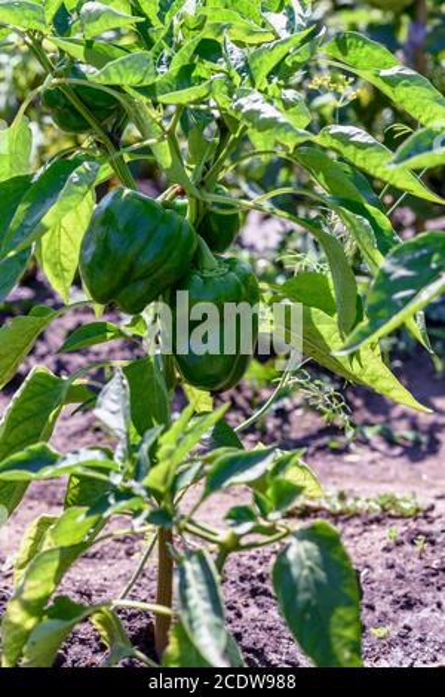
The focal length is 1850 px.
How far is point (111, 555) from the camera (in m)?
1.655
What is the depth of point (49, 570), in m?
1.129
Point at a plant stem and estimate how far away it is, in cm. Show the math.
Pixel: (89, 119)
Endpoints: (31, 39), (135, 189)
Apparent span = sqrt((135 - 31)**2 + (189 - 39)**2) = 183 px
Actual span ~ 12.2 cm
Depth = focal length * actual span / apparent span = 1850 * 12.2 / 183 = 123.3 cm
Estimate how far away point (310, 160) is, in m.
1.194
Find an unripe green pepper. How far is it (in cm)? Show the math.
Pixel: (217, 294)
Endpoints: (211, 390), (221, 257)
Apparent span = sqrt((221 - 211)**2 + (390 - 257)**2) = 133 px
Actual span ~ 8.8 cm
Depth = focal length * actual span / apparent span = 1850 * 8.8 / 133 = 122.4 cm
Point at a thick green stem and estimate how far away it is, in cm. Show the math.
Pixel: (163, 589)
Endpoints: (160, 657), (165, 528)
Apparent span = sqrt((165 - 160)**2 + (657 - 528)**2) = 129 px
Actual span ~ 8.8 cm
Depth = focal length * actual span / apparent span = 1850 * 8.8 / 129 = 126.2 cm
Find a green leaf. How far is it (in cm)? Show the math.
Pixel: (349, 365)
Endpoints: (287, 328), (429, 411)
Apparent span = sqrt((429 - 287)**2 + (411 - 328)**2) = 164 px
Actual span ~ 11.4 cm
Depth = focal length * actual span / apparent span = 1850 * 11.4 / 164 = 128.6 cm
